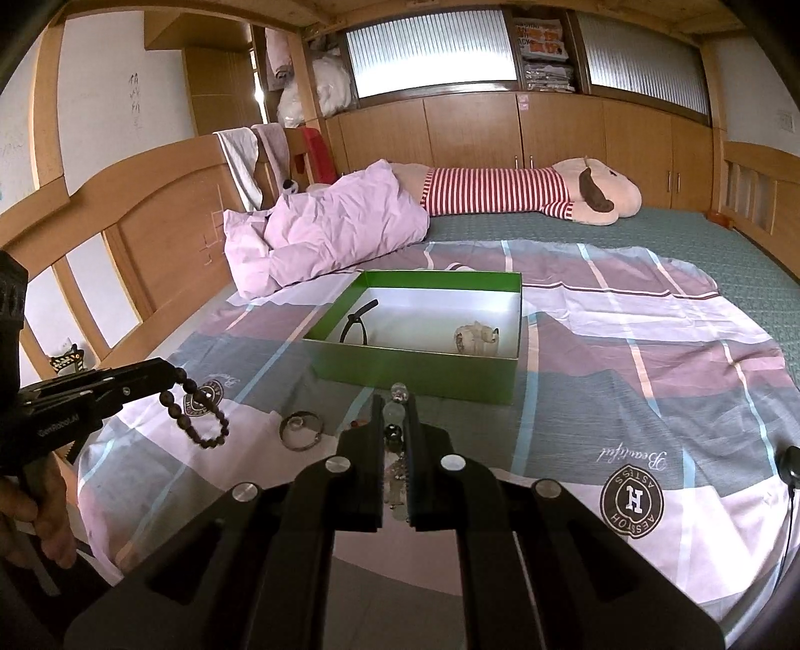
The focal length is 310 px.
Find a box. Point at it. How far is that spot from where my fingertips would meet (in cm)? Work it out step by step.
Where the fingertips would meet: pixel (397, 411), depth ≈ 12.9 cm
Box: pixel (420, 310), depth ≈ 52.9 cm
Forward = object depth − fingertip depth = 52.9 − 12.9 = 40.0 cm
Right of the fingertips ≈ 4.3 cm
Down from the fingertips ≈ -6.4 cm
Distance = √(forward² + right² + down²) = √(40.0² + 4.3² + (-6.4)²) = 40.7 cm
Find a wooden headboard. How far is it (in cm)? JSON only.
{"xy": [156, 206], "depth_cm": 51.3}
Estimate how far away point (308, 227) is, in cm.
72.8
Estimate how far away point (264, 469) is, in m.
0.31
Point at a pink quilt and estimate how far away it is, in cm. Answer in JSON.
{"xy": [351, 222], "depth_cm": 73.8}
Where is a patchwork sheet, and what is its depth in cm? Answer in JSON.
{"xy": [654, 398], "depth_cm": 27.6}
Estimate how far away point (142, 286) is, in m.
0.51
